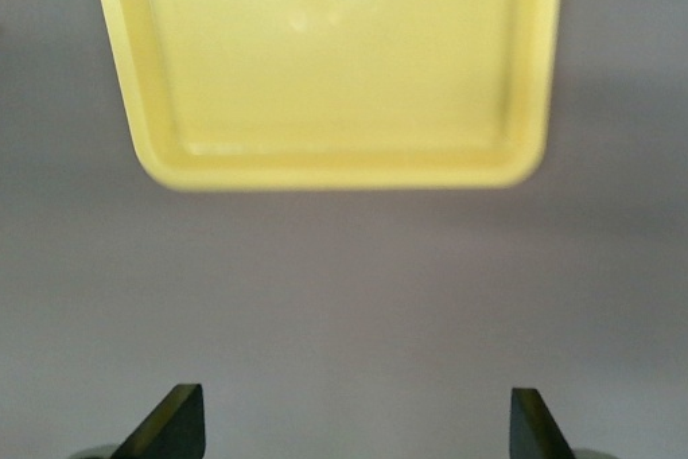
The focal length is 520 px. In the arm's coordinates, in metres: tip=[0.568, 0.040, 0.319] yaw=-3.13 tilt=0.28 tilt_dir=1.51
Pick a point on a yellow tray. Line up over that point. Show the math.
Yellow tray: at (314, 34)
Spot straight below the gripper: (387, 136)
Error right in the picture ≈ -0.058 m
Error up in the picture ≈ 0.086 m
Picture right, in the arm's axes = (cos(yaw), sin(yaw)) = (cos(-3.13), sin(-3.13)) = (-1.000, -0.012)
Picture up, in the arm's axes = (-sin(yaw), cos(yaw)) = (0.012, -1.000)
Move = error right · picture right + error up · picture up = -0.058 · (-1.000, -0.012) + 0.086 · (0.012, -1.000) = (0.059, -0.085) m
New position = tip + move = (0.568, 0.040) + (0.059, -0.085) = (0.627, -0.045) m
Length of the move = √(0.059² + (-0.085)²) = 0.103 m
Lined up before the move (within 0.02 m)? 0.103 ≥ 0.02, so no
